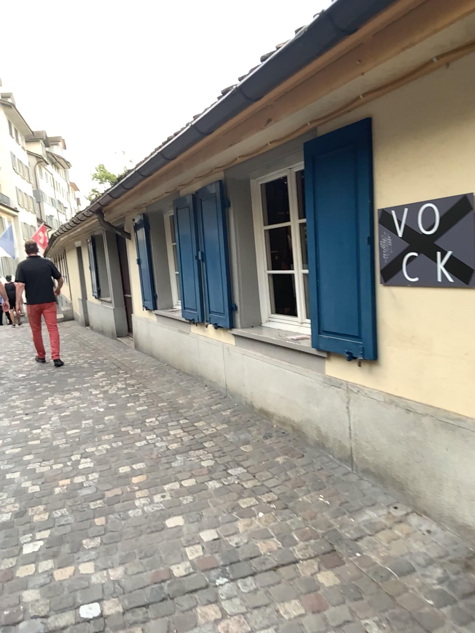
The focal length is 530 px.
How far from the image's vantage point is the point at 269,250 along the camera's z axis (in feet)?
14.8

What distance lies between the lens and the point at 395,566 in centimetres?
225

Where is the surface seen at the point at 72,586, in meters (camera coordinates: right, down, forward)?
(-0.71, 1.16, 2.26)

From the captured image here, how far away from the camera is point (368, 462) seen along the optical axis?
2.97 m

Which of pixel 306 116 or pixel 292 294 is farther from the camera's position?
pixel 292 294

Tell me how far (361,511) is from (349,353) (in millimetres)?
836

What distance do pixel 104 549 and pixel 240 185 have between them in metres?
2.91

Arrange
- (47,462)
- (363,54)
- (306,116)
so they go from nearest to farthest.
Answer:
(363,54) < (306,116) < (47,462)

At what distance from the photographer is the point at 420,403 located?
2520 millimetres

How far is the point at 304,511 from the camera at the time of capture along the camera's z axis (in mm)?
2711

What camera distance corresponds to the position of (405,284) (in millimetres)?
2545

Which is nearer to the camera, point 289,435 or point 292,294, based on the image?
point 289,435

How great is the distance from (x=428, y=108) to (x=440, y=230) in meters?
0.53

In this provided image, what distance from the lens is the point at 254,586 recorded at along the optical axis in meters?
2.18

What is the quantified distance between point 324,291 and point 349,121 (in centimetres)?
95

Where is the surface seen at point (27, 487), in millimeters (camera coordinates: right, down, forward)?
(-1305, 1066, 3266)

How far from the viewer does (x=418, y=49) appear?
2.01 m

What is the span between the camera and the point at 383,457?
283 cm

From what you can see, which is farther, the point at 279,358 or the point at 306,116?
the point at 279,358

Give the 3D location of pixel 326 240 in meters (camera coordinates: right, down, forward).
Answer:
(0.51, -0.43, 3.06)

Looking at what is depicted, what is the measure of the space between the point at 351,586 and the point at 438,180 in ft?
5.69

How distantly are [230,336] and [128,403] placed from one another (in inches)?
48.9

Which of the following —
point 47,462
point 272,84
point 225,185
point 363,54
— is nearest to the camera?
point 363,54
